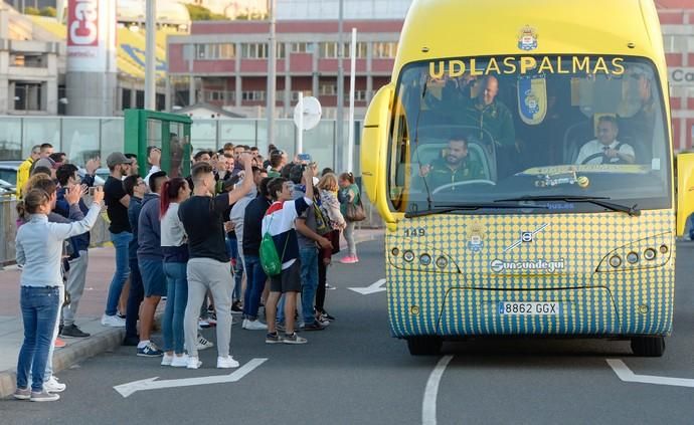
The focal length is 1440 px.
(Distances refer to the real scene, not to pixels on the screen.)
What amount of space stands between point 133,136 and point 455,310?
8.66m

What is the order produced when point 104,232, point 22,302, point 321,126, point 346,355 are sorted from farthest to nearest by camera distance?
1. point 321,126
2. point 104,232
3. point 346,355
4. point 22,302

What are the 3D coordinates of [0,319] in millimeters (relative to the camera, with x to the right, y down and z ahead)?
(-3736, 1150, 15555)

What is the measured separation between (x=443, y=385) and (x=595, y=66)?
10.1 ft

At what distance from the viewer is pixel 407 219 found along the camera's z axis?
1216 cm

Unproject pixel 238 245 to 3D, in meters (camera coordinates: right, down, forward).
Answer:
(-1.28, 0.39, 17.05)

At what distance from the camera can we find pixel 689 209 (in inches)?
525

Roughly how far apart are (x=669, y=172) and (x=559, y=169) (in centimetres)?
92

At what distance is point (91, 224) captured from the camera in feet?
36.1

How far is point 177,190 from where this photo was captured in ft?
42.9

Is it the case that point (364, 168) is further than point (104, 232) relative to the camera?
No

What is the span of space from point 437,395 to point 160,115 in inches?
414

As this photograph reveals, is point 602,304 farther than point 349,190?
No

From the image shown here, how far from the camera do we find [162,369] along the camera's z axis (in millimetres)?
12812

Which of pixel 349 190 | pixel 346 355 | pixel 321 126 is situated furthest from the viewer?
pixel 321 126

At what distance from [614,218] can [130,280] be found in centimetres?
540

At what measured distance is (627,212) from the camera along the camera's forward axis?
1184cm

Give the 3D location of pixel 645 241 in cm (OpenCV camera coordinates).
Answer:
(244, 24, 1180)

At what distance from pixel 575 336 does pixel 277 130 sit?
4190cm

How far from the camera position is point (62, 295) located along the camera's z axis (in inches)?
433

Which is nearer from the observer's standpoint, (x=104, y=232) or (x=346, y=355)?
(x=346, y=355)

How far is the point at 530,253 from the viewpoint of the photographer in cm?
1184

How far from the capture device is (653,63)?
12.3 meters
